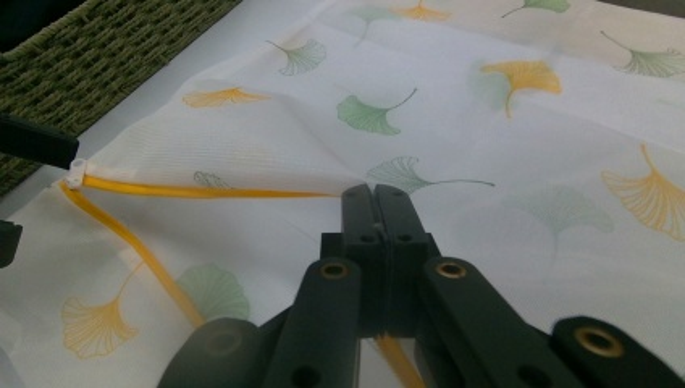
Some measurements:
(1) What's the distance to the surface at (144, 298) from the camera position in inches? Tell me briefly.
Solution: Roughly 8.4 in from the viewpoint.
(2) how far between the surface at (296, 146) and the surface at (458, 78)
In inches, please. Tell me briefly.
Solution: About 5.2 in, straight-line.
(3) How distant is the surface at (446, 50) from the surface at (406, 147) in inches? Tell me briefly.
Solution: About 4.2 in, straight-line.
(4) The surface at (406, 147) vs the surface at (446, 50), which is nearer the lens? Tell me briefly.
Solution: Closer: the surface at (406, 147)
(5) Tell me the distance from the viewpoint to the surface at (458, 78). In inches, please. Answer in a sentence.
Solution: It's 10.5 in away.
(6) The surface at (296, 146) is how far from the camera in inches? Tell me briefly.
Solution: About 9.8 in from the camera.
